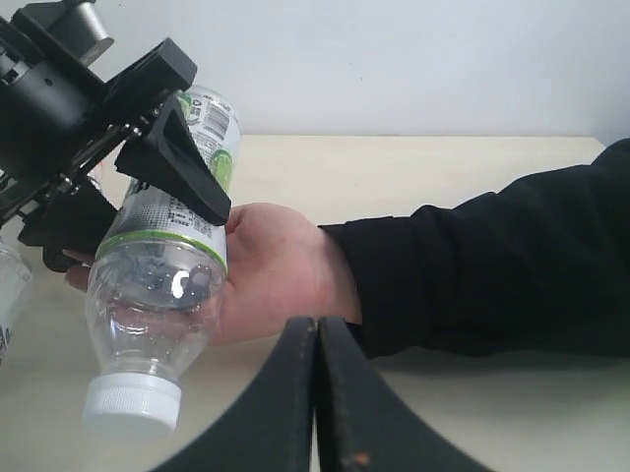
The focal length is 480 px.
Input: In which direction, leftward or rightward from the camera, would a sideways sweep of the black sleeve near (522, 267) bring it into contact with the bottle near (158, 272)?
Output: leftward
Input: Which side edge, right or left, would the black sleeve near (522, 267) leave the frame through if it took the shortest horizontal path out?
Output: right
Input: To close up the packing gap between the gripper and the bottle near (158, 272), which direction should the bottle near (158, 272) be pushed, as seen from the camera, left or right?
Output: right
